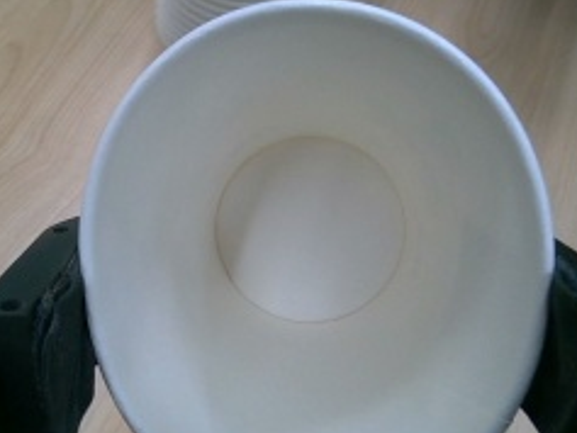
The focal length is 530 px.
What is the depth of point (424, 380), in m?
0.092
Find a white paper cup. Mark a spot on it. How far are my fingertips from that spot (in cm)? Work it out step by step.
Where the fingertips would meet: at (280, 250), depth ≈ 11.2 cm
White paper cup: at (315, 251), depth ≈ 12.8 cm
Forward = object depth − fingertip depth = 12.8 − 11.2 = 1.6 cm
Right of the fingertips ≈ 1.0 cm
Down from the fingertips ≈ 0.1 cm
Distance = √(forward² + right² + down²) = √(1.6² + 1.0² + 0.1²) = 1.9 cm
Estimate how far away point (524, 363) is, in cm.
8.0
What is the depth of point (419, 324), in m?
0.100
